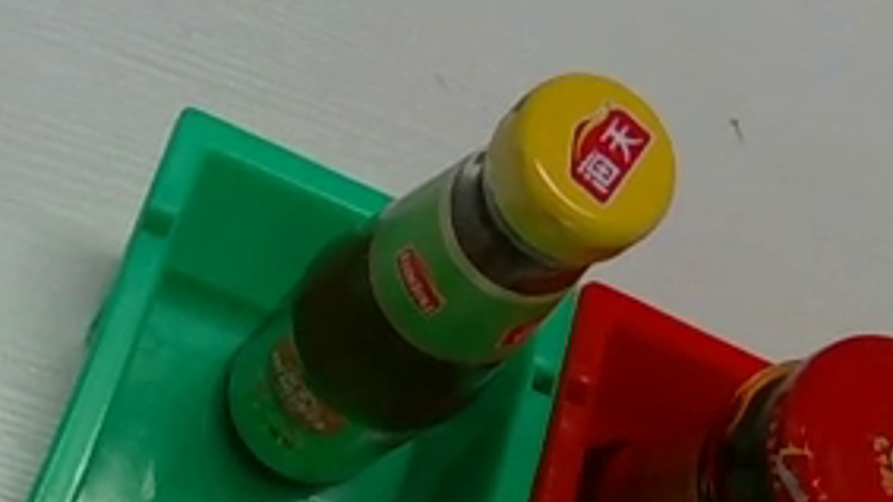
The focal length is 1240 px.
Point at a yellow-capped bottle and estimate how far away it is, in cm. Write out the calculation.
Pixel: (414, 304)
Edge pixels: (386, 211), (515, 350)
Apparent size = √((515 - 386)² + (350 - 211)²) = 190 px
Real size ≈ 4.0 cm
Depth = focal length × real size / apparent size = 1240 × 4.0 / 190 = 26.1 cm
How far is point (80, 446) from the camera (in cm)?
29.1
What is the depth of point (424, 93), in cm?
44.2
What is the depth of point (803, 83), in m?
0.50
